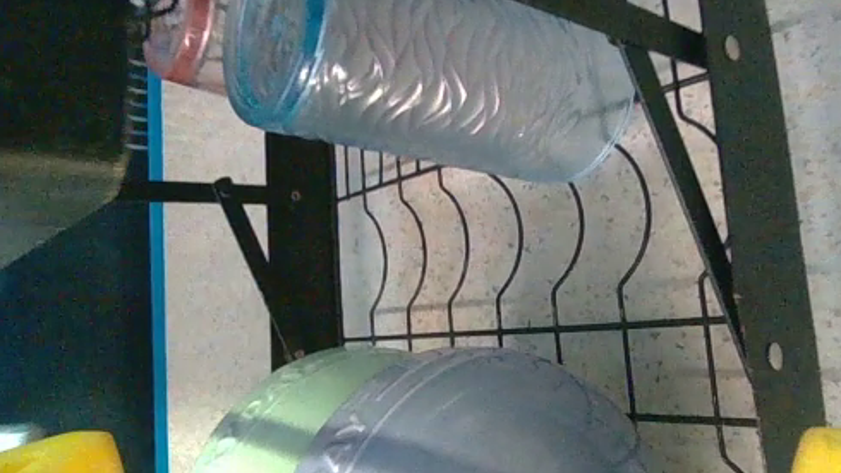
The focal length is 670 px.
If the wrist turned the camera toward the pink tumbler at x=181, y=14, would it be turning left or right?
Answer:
Left
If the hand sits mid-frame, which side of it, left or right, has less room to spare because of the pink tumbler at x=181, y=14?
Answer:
Left
